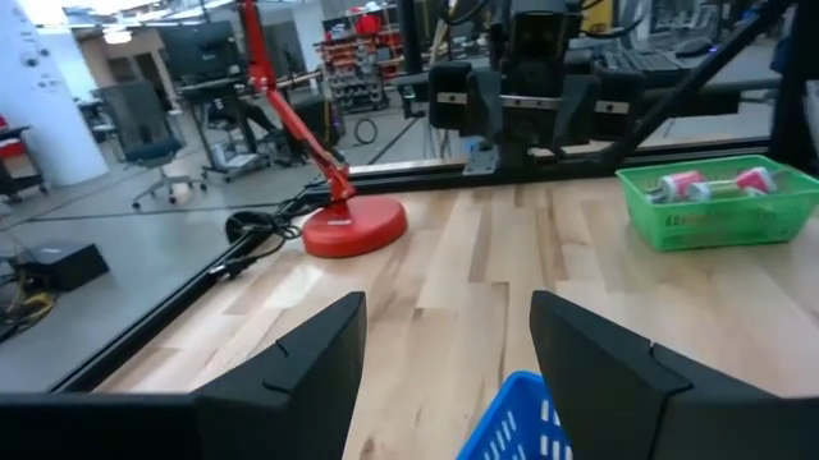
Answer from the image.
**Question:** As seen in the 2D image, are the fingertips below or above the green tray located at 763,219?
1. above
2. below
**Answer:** 2.

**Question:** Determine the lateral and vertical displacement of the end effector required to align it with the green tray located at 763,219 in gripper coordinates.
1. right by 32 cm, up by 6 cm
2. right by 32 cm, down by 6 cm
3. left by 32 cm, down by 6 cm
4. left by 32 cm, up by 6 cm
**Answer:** 2.

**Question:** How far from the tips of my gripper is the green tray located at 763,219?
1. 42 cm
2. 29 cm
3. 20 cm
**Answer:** 1.

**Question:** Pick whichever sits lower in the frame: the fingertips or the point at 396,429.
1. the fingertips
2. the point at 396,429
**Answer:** 2.

